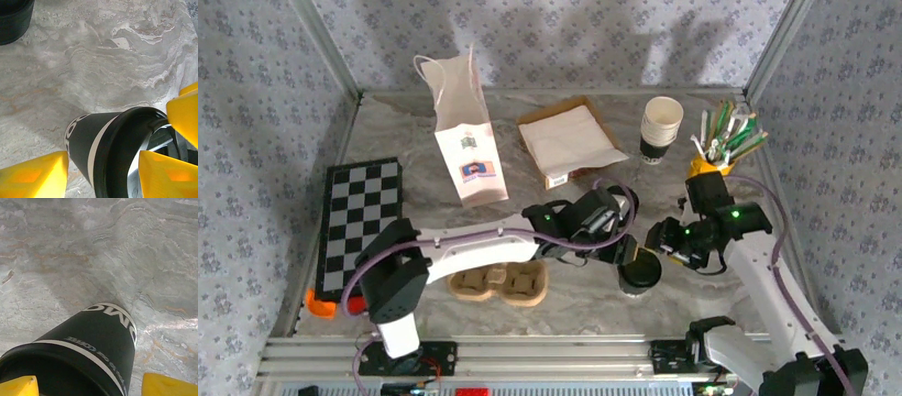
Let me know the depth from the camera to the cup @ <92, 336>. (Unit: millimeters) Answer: 134 mm.
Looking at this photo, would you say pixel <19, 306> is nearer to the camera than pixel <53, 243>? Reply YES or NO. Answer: NO.
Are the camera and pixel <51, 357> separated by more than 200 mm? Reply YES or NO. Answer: NO.
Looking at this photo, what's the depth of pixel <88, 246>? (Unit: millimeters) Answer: 204 mm.
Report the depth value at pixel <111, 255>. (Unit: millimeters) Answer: 199 mm.
